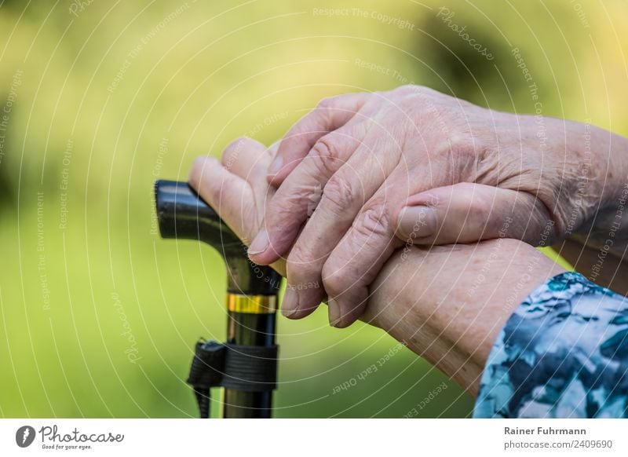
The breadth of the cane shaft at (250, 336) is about 1.9cm.
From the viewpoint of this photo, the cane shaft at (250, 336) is 45.0cm away.
